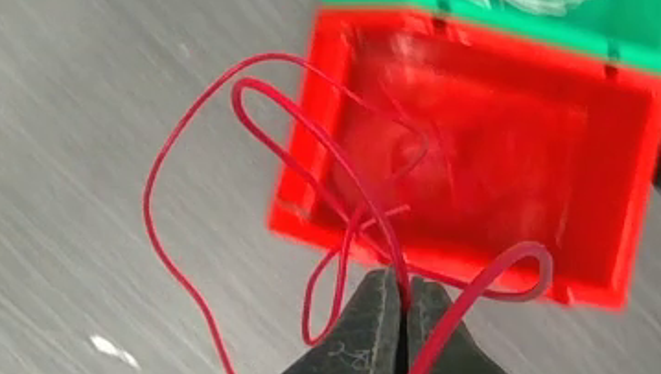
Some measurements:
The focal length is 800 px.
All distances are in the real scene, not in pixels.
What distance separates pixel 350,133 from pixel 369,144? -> A string stretched from pixel 350,133 to pixel 369,144 would measure 1.2 cm.
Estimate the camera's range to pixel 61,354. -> The camera's distance to pixel 61,354 comes out to 43.6 cm.
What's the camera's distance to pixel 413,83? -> From the lens, pixel 413,83 is about 44.9 cm away.
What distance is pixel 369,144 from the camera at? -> Measured from the camera, pixel 369,144 is 44.7 cm away.
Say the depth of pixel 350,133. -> Pixel 350,133 is at a depth of 44.6 cm.
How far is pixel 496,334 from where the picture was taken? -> The scene depth at pixel 496,334 is 45.8 cm.
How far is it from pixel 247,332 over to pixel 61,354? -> Pixel 61,354 lies at a distance from pixel 247,332 of about 9.7 cm.
